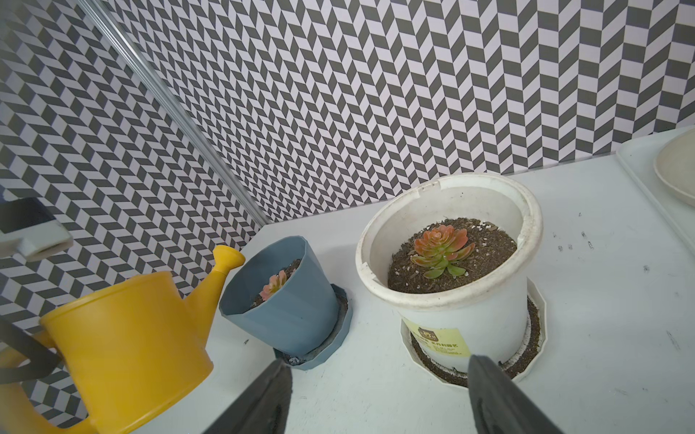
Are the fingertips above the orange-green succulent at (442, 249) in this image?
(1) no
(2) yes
(1)
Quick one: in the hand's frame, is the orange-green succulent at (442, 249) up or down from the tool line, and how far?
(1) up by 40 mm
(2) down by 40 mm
(2)
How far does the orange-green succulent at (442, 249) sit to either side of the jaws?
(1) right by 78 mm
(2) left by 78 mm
(1)
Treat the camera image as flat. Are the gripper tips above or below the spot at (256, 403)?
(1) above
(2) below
(1)
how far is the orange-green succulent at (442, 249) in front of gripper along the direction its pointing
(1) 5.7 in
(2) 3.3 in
(1)
